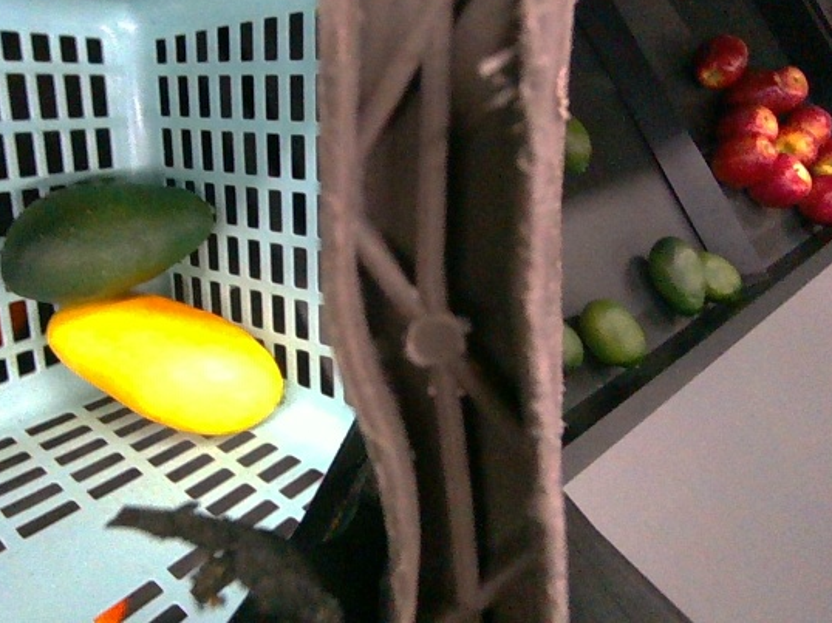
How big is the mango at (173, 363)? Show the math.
Actual size ≈ 11.4 cm
Edge pixels: (52, 318), (278, 403)
Apparent size = √((278 − 52)² + (403 − 318)²) = 241 px
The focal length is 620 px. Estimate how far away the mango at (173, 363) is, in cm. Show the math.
Depth = focal length × actual size ÷ apparent size = 620 × 11.4 ÷ 241 = 29.3 cm
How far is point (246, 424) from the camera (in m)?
0.29
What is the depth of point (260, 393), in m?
0.29
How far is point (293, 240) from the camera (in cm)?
28.1
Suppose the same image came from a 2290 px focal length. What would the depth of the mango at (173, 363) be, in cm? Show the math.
Depth = focal length × actual size ÷ apparent size = 2290 × 11.4 ÷ 241 = 108.3 cm
